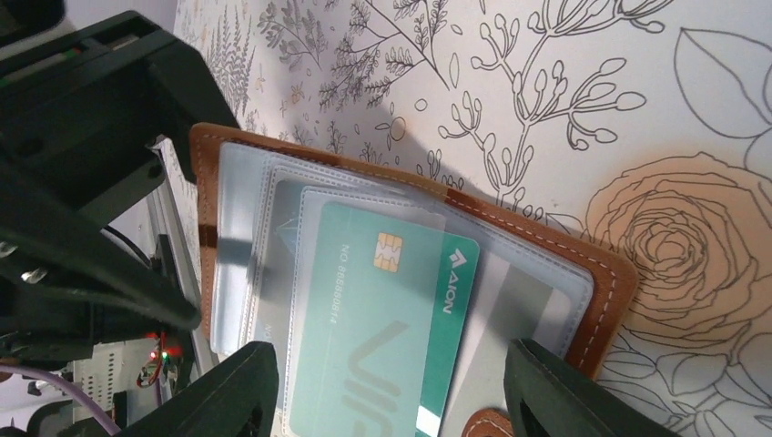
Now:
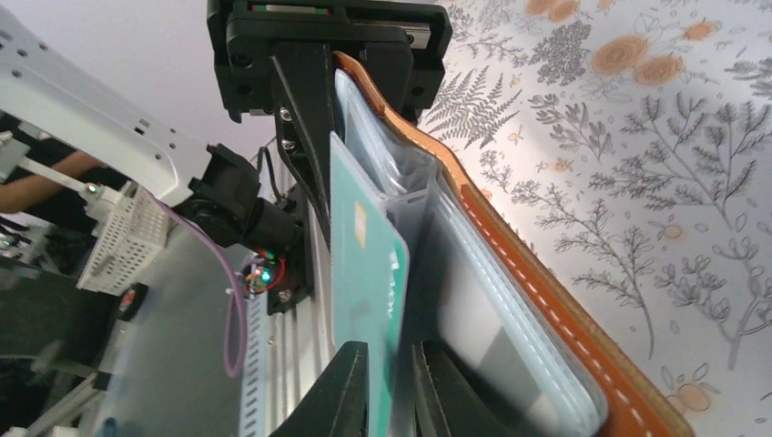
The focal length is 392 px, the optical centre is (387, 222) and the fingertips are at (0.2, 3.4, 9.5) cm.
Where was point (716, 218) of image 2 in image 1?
[430, 78]
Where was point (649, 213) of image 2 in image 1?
[373, 114]
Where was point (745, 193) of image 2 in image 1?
[447, 17]
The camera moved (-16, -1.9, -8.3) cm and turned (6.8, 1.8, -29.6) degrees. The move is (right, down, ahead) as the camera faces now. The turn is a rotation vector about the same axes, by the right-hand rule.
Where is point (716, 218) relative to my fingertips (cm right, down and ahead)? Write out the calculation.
In image 1: (430, 78)
Lens distortion: small
Without the rotation = (430, 78) rotated by (-6.8, -1.8, 29.6) degrees = (469, 162)
Parallax in x = 469 - 716 = -247 px
Pixels from centre = 469 - 387 = 82 px
Depth = (focal length · move right - pixels from centre · move ahead) / parallax = (392 · (-16) - 82 · (-8.3)) / (-247) = (-6272 - (-680.6)) / (-247) = -5591.4 / (-247) = 22.6 cm
Right of the camera ≈ 19.2 cm
Down from the camera ≈ -0.2 cm
From the fingertips = (right, down, depth) - fingertips = (19.2, -0.2, 22.6) - (0.2, 3.4, 9.5) = (19.0, -3.6, 13.1) cm
Between the fingers? no
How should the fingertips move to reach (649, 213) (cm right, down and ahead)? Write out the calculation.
In image 1: (373, 114)
Lens distortion: small
Without the rotation = (373, 114) rotated by (-6.8, -1.8, 29.6) degrees = (404, 165)
Parallax in x = 404 - 649 = -245 px
Pixels from centre = 404 - 387 = 17 px
Depth = (focal length · move right - pixels from centre · move ahead) / parallax = (392 · (-16) - 17 · (-8.3)) / (-245) = (-6272 - (-141.1)) / (-245) = -6130.9 / (-245) = 25.0 cm
Right of the camera ≈ 16.9 cm
Down from the camera ≈ -0.5 cm
From the fingertips = (right, down, depth) - fingertips = (16.9, -0.5, 25.0) - (0.2, 3.4, 9.5) = (16.7, -3.9, 15.5) cm
Between the fingers? no
